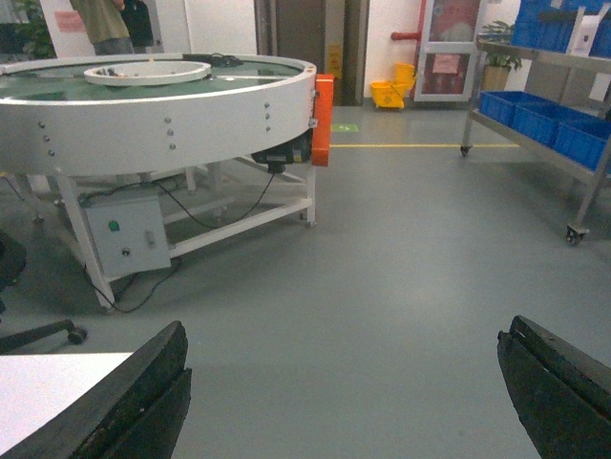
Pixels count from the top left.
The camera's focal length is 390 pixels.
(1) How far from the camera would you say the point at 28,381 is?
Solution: ~39.8 cm
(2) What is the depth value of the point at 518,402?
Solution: ~9.8 cm
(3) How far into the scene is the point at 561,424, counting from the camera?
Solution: ~8.2 cm
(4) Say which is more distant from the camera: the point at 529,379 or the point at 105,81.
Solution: The point at 105,81
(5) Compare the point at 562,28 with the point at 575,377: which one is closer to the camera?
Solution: The point at 575,377
